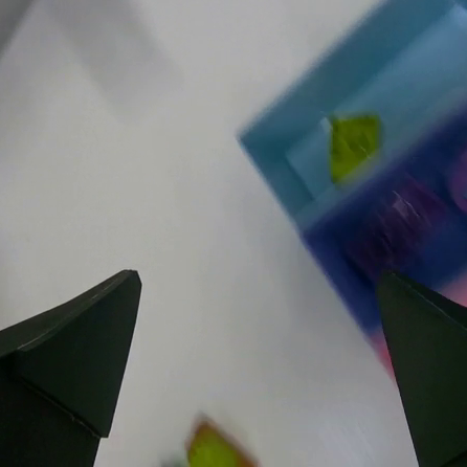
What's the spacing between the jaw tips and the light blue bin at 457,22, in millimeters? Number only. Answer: 242
